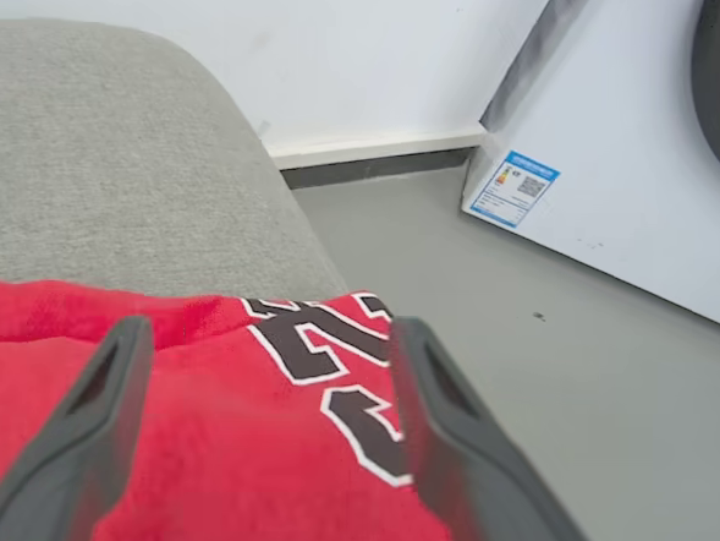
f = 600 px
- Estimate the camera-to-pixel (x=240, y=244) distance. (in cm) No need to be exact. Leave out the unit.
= 28
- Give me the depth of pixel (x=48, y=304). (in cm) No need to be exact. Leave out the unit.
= 19
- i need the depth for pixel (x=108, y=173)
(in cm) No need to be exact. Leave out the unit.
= 27
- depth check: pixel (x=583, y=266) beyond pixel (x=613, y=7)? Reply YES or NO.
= YES.
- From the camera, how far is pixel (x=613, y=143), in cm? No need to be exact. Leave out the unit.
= 82
